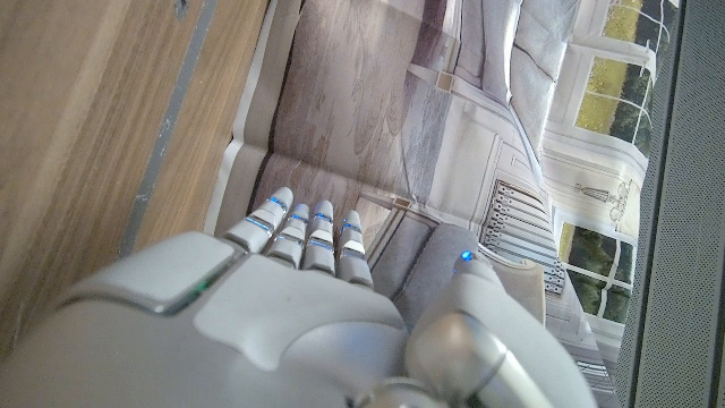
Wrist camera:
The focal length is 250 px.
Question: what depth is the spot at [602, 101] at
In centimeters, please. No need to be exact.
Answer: 55cm.

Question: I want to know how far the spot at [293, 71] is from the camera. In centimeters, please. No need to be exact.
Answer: 35cm.

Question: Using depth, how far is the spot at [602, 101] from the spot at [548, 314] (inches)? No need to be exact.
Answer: 18in.

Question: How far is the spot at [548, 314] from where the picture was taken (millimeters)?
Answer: 436mm.

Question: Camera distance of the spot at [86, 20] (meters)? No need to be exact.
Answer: 0.13m.

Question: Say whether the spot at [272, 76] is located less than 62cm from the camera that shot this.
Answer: Yes.

